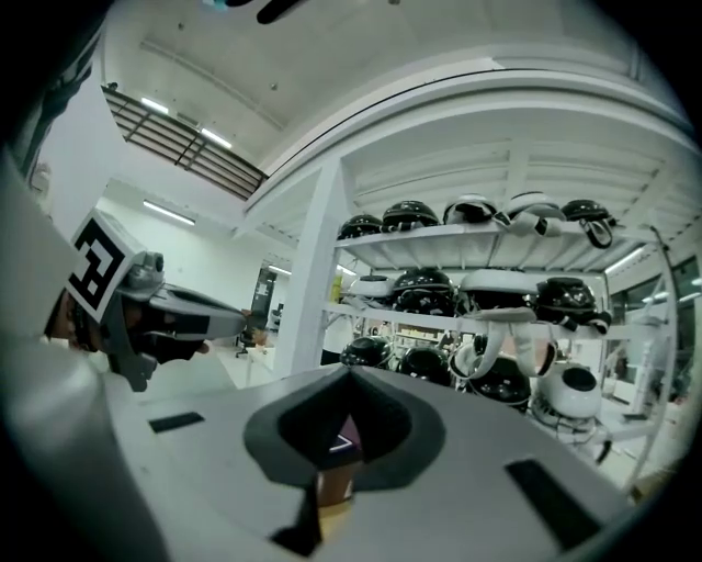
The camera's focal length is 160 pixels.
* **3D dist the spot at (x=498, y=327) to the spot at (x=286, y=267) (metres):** 5.23
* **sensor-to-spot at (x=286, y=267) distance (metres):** 4.98
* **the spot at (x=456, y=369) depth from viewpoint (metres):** 0.52
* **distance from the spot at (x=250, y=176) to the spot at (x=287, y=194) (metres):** 2.18
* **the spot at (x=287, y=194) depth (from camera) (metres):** 1.79
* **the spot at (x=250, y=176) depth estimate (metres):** 2.89
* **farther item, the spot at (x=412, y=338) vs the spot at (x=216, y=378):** spot at (x=412, y=338)
